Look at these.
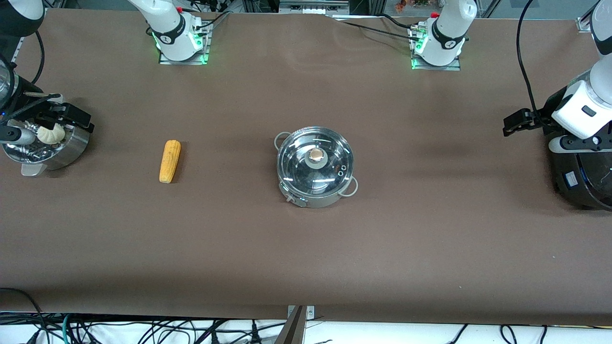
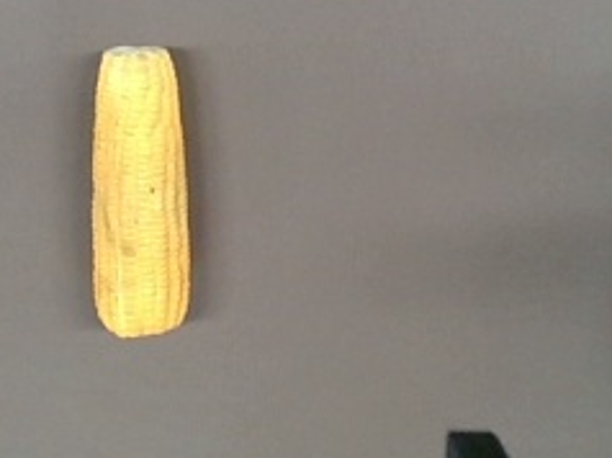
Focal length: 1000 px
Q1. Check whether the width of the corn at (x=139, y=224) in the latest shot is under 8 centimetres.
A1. Yes

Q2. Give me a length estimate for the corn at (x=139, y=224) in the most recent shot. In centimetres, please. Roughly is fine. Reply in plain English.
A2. Roughly 15 centimetres.

